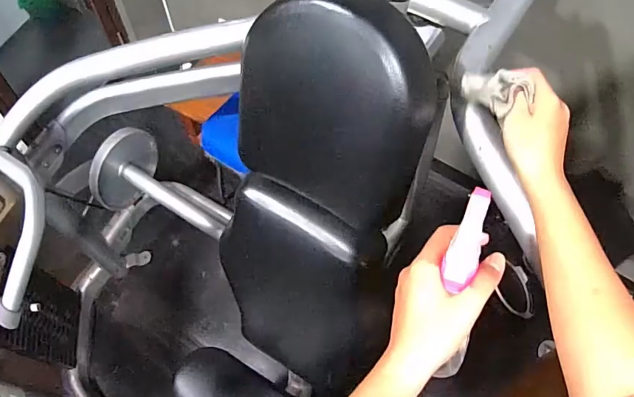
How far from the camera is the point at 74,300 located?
136.1 cm

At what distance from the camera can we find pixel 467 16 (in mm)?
580

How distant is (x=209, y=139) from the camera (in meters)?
1.336

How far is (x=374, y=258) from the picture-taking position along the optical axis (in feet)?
2.038

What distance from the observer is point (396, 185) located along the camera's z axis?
53.4 centimetres

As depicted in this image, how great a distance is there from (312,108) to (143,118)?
71.33 inches

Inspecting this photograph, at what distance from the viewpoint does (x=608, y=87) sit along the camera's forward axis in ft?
3.049

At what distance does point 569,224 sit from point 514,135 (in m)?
0.109

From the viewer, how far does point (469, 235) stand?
34.1cm

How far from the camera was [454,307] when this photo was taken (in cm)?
34.7

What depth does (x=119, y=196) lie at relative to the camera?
1362 mm

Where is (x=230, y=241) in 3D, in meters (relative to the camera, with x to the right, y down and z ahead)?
(-0.150, 0.072, 0.775)

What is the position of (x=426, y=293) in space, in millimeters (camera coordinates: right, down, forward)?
(88, 78, 357)

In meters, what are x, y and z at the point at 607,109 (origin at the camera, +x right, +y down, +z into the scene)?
(0.725, -0.246, 0.967)
